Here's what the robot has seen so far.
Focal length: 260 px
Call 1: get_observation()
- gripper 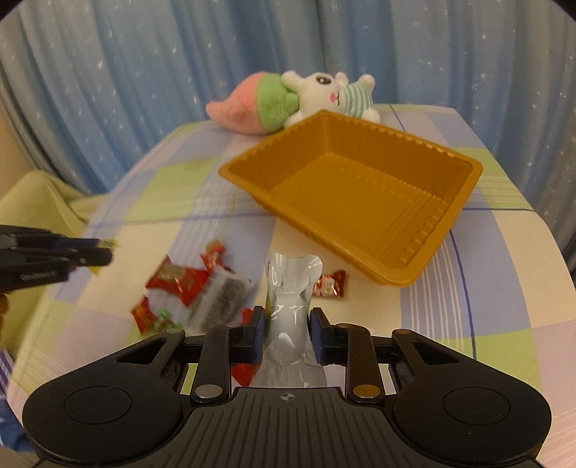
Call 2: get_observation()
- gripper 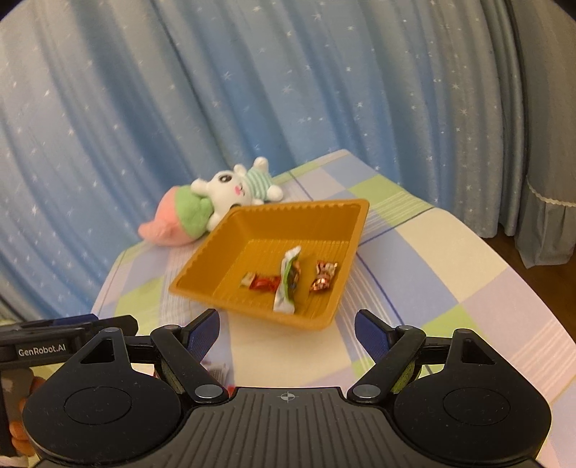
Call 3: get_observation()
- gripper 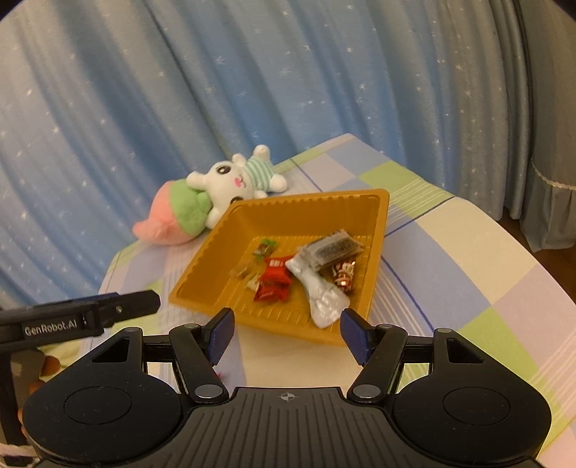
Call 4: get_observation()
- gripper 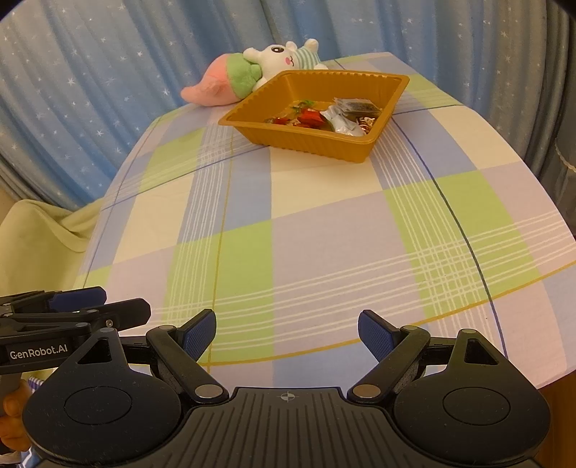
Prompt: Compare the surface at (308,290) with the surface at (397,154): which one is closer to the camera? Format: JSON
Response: {"answer": "surface at (308,290)"}

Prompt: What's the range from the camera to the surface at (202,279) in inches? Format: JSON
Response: {"answer_in": 12.9}

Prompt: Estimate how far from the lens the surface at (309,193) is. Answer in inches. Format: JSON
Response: {"answer_in": 14.1}

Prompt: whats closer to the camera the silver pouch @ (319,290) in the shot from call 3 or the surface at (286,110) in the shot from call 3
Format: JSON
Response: {"answer": "silver pouch @ (319,290) in the shot from call 3"}

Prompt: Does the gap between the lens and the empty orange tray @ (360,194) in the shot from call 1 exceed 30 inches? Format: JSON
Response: {"answer": false}

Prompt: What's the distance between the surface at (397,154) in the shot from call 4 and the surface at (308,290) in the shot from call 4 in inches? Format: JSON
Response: {"answer_in": 9.4}

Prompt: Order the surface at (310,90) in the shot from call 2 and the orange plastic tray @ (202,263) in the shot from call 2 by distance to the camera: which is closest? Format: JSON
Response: {"answer": "orange plastic tray @ (202,263) in the shot from call 2"}

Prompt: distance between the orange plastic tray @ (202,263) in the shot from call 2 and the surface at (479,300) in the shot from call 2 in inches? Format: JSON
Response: {"answer_in": 16.7}

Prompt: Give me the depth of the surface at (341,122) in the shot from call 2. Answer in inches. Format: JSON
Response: {"answer_in": 31.4}

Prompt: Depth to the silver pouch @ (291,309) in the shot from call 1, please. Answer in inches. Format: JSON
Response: {"answer_in": 5.4}

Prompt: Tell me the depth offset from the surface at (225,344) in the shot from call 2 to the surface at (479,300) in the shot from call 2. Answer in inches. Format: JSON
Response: {"answer_in": -4.2}

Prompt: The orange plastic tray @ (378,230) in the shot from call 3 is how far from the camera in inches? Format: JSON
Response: {"answer_in": 11.6}

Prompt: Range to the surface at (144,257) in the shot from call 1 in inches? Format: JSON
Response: {"answer_in": 14.1}

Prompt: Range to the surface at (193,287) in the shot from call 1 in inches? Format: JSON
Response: {"answer_in": 11.4}

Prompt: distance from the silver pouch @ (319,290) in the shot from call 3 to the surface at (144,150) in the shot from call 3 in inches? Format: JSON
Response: {"answer_in": 27.1}

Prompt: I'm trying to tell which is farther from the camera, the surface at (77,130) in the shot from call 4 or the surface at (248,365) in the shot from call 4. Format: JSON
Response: {"answer": "surface at (77,130) in the shot from call 4"}

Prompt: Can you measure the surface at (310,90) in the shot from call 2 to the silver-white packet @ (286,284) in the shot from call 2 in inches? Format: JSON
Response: {"answer_in": 23.0}

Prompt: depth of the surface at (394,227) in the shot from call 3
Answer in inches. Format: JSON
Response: {"answer_in": 14.9}

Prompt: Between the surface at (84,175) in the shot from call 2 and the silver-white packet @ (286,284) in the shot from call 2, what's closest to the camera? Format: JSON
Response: {"answer": "silver-white packet @ (286,284) in the shot from call 2"}

